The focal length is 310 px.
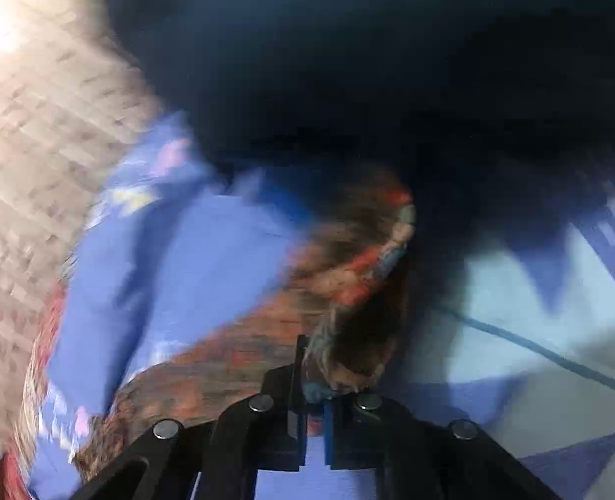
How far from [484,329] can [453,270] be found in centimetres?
2.9

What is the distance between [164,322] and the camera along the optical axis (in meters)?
0.370

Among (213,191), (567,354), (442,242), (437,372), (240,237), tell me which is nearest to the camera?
(567,354)

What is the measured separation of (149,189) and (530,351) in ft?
1.759

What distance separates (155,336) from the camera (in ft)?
1.251

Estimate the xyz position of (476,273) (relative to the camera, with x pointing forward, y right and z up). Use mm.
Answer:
(104, 64, -8)

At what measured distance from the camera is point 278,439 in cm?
6.9

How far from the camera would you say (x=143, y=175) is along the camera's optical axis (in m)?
0.471

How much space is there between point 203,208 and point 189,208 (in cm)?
6.3

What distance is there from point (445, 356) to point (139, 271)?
0.505 metres

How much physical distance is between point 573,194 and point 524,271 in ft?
0.124

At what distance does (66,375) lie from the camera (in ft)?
1.460

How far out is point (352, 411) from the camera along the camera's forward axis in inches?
2.98

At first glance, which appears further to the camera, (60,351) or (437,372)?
(60,351)

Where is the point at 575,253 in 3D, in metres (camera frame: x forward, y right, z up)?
(0.077, 0.093, 0.001)

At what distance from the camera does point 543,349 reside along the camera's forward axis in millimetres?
73

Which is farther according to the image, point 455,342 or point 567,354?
point 455,342

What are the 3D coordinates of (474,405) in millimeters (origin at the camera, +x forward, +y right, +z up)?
(83, 57, -52)

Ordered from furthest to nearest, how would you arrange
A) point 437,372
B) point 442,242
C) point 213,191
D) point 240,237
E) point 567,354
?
point 213,191, point 240,237, point 442,242, point 437,372, point 567,354

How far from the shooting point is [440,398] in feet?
0.305

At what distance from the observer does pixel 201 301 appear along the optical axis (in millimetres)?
305

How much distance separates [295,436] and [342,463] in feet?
0.048

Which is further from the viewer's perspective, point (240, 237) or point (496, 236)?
point (240, 237)
